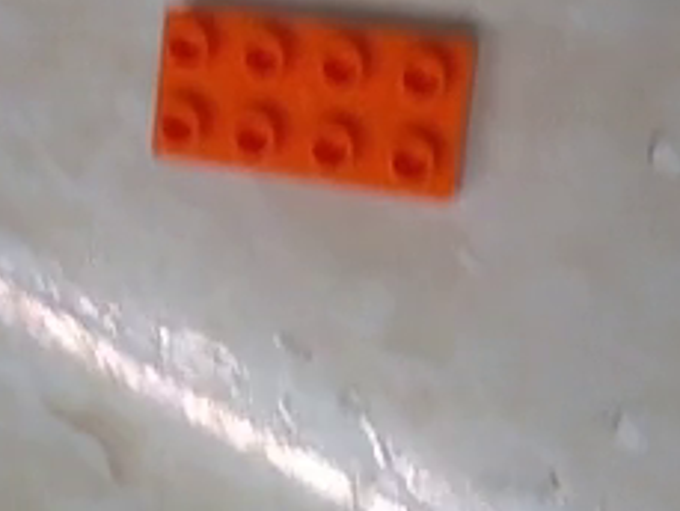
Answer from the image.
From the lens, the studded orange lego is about 23.3 cm away.
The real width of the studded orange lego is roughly 3.1 cm.
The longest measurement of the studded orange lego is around 6.4 cm.
